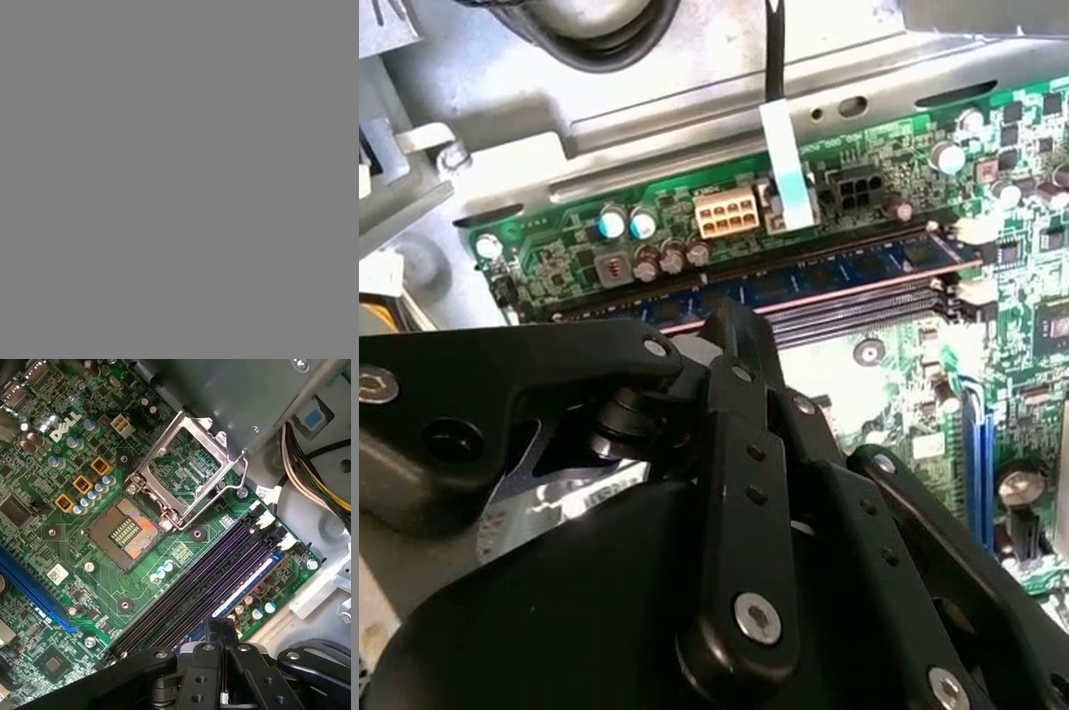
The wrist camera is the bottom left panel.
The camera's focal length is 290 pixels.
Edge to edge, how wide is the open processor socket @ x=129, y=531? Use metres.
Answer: 0.040 metres
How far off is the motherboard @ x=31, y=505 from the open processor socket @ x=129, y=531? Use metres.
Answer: 0.069 metres
